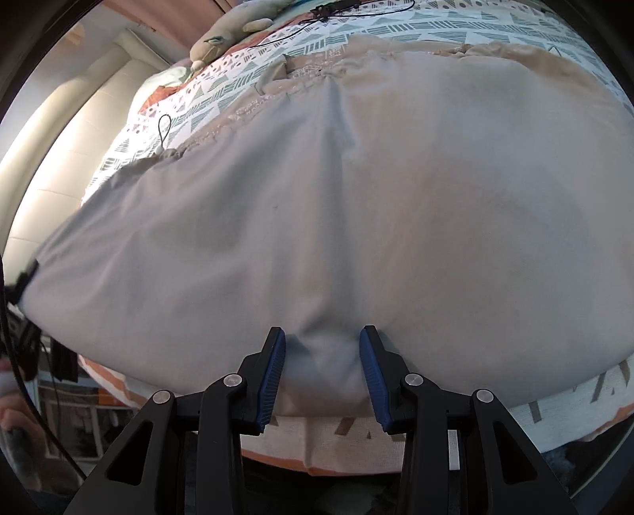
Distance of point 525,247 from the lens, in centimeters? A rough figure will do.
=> Approx. 10 cm
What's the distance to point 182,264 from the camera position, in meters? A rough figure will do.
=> Approx. 0.16 m
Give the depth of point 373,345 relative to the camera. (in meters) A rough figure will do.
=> Approx. 0.10 m
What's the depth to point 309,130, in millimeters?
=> Approx. 176 mm
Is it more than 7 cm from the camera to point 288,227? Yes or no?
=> Yes
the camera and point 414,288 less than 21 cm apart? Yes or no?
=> Yes
